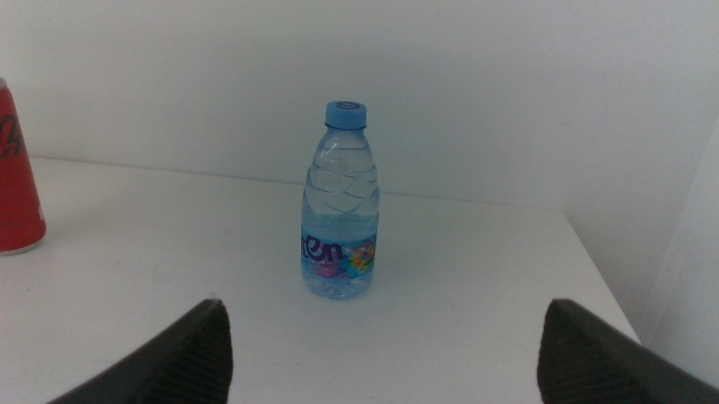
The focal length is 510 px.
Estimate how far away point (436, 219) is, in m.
0.61
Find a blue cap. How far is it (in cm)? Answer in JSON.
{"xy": [345, 116], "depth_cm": 38.0}
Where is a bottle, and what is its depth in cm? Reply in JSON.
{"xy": [340, 196], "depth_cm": 39.9}
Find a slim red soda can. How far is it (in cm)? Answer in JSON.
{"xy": [20, 211], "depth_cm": 45.9}
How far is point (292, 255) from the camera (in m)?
0.51
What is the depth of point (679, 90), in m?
0.58
